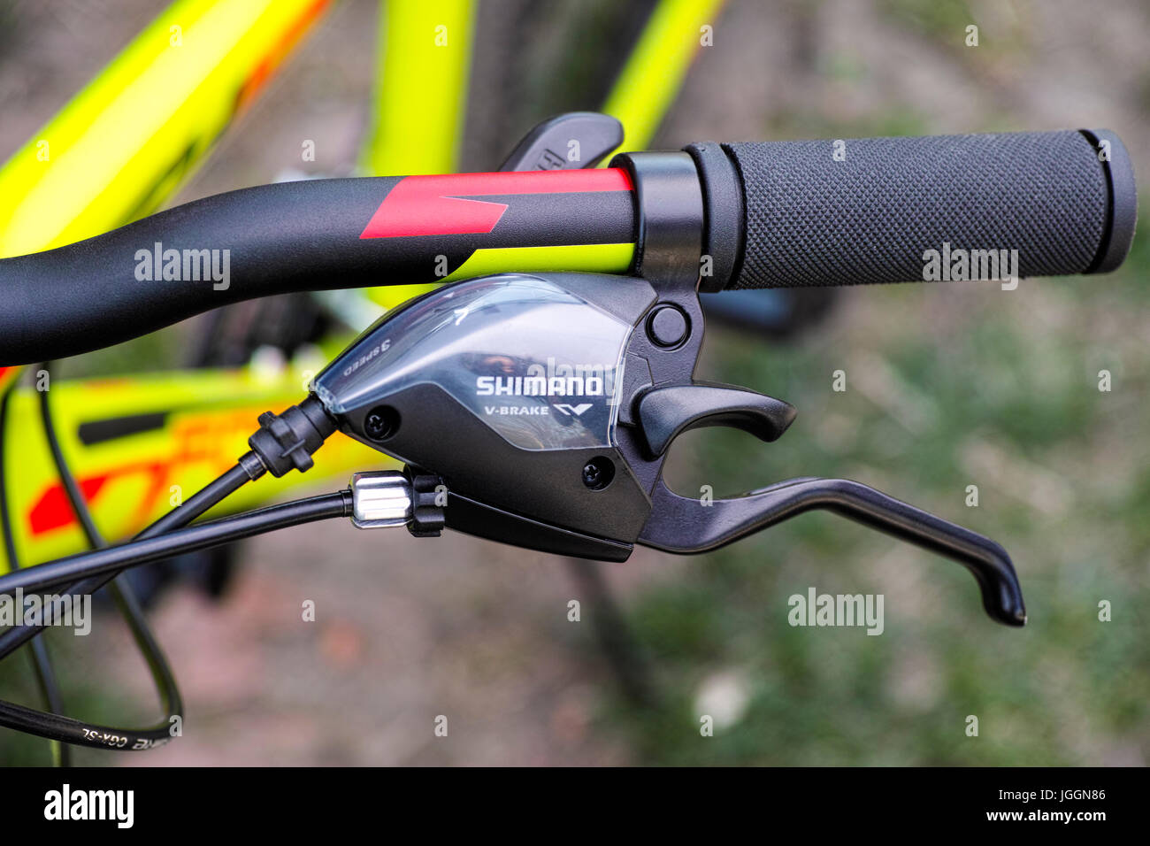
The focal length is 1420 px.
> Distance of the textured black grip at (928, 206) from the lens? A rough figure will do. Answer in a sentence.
In camera coordinates, the textured black grip at (928, 206) has a depth of 0.32 m.
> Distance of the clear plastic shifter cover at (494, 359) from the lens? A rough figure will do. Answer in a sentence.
In camera coordinates, the clear plastic shifter cover at (494, 359) has a depth of 0.30 m.
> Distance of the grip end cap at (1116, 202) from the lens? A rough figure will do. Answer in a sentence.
In camera coordinates, the grip end cap at (1116, 202) has a depth of 0.32 m.
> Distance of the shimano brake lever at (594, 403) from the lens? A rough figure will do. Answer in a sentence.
In camera coordinates, the shimano brake lever at (594, 403) has a depth of 0.31 m.
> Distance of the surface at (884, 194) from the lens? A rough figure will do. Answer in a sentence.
In camera coordinates, the surface at (884, 194) has a depth of 0.32 m.
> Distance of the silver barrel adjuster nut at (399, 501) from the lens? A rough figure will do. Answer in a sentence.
In camera coordinates, the silver barrel adjuster nut at (399, 501) has a depth of 0.31 m.
